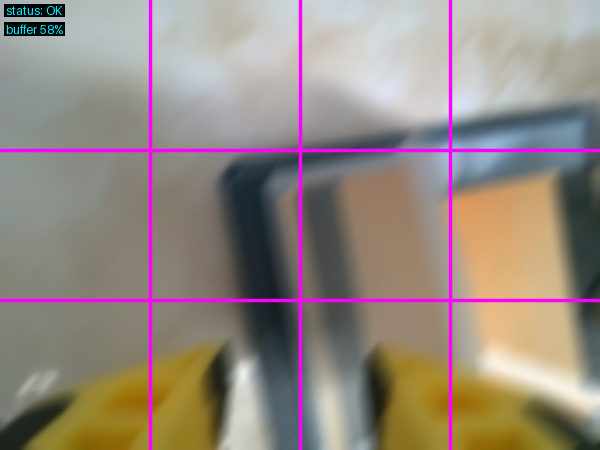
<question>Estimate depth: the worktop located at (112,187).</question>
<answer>9.7 cm</answer>
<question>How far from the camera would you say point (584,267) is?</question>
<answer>13.0 cm</answer>
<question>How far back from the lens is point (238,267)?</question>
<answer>11.1 cm</answer>
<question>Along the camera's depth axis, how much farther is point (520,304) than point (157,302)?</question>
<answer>2.7 cm</answer>
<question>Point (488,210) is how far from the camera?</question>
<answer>12.6 cm</answer>
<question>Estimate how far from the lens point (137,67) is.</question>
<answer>9.6 cm</answer>
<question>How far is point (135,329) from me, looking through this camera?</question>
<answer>10.2 cm</answer>
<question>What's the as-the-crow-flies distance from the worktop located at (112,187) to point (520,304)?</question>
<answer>13.9 cm</answer>
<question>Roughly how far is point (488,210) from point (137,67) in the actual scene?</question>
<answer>11.8 cm</answer>
